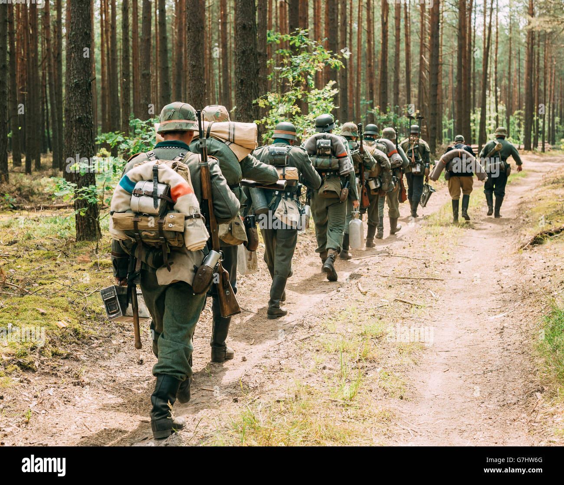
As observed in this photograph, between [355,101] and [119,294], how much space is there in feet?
124

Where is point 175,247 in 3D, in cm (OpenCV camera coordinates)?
(-76, 4, 369)

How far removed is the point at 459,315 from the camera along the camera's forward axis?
21.2ft

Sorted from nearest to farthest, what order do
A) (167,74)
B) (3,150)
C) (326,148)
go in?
(326,148) < (3,150) < (167,74)

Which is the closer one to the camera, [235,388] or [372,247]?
[235,388]

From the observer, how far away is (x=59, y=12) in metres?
25.6

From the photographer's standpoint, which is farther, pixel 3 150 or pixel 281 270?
pixel 3 150

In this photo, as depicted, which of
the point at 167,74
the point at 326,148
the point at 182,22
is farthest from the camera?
the point at 182,22

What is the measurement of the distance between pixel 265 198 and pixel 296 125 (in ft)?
19.7

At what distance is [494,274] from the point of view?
840 cm

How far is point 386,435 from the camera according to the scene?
11.8 feet

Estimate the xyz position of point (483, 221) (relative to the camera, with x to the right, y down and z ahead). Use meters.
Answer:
(5.45, -0.57, 13.98)

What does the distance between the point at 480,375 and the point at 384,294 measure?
2469mm

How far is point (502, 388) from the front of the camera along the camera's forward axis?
434 cm

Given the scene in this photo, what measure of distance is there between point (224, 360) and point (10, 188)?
1211cm

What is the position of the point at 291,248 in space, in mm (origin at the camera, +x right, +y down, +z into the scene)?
(132, 85, 6977)

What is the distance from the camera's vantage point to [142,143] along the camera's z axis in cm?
853

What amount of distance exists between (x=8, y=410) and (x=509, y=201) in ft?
56.8

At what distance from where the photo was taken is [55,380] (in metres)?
4.59

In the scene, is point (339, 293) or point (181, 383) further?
point (339, 293)

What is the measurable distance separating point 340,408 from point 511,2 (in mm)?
50173

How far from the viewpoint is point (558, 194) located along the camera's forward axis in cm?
1559

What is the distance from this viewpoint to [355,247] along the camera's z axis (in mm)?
8992
